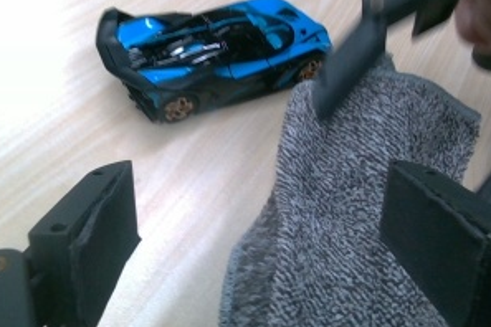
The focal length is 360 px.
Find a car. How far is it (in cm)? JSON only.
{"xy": [195, 63], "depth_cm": 19.5}
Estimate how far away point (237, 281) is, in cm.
13.8
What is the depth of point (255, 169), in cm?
19.6
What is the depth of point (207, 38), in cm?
20.1
